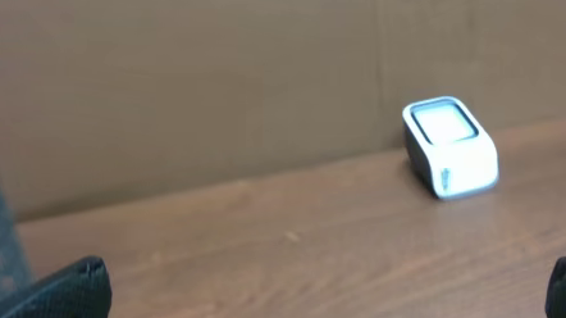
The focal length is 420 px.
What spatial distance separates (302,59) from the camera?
0.61m

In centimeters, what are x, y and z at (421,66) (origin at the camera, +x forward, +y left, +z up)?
(61.5, -21.4, 14.3)

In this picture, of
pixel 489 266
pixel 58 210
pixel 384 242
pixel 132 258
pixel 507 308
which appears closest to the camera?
pixel 507 308

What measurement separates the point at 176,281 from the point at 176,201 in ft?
0.59

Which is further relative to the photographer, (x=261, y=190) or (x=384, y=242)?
(x=261, y=190)

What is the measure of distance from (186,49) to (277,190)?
243mm

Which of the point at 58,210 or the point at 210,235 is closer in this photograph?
the point at 210,235

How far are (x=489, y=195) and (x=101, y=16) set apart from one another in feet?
1.87

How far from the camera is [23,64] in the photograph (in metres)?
0.61

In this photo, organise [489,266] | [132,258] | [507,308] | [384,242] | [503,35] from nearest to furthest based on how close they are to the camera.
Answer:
[507,308]
[489,266]
[384,242]
[132,258]
[503,35]

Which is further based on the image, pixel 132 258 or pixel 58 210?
pixel 58 210

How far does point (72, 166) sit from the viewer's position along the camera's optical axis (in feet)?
2.24

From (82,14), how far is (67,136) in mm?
189

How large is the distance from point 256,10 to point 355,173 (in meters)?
0.28

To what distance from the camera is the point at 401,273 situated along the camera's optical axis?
42.9 cm

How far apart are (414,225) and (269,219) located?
7.39 inches

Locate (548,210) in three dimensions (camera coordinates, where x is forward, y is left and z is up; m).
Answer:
(0.462, -0.312, -0.062)

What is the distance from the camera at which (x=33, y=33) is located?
0.59 meters

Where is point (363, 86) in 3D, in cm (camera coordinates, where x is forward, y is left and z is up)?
(63.0, -12.5, 11.2)

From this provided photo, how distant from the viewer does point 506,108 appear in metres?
0.65

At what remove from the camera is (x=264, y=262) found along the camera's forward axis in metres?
0.49

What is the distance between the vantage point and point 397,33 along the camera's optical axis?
1.948ft

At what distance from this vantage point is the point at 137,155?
0.68 metres
